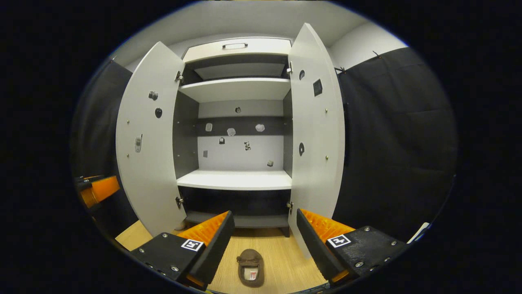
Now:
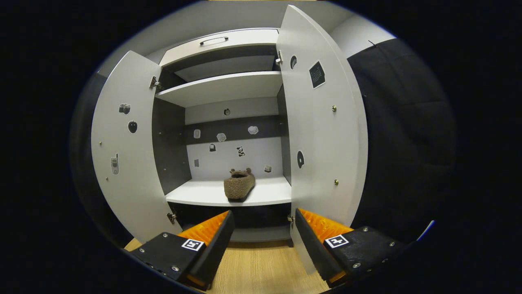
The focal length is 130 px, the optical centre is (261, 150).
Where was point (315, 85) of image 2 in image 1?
[315, 95]
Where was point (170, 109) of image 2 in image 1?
[187, 102]
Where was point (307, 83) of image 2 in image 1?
[310, 92]
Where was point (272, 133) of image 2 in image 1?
[276, 132]
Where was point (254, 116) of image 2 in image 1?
[262, 116]
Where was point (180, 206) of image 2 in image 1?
[188, 191]
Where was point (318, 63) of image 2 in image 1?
[319, 79]
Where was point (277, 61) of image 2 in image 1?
[288, 70]
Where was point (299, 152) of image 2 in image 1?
[301, 144]
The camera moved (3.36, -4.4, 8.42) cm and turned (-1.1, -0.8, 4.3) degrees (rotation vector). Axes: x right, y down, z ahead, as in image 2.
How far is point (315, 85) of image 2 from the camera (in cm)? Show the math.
In image 1: (315, 95)
Lens distortion: too large to triangulate
Depth ≈ 16.7 cm
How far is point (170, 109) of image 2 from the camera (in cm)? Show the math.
In image 1: (187, 102)
Lens distortion: too large to triangulate
Depth ≈ 47.4 cm
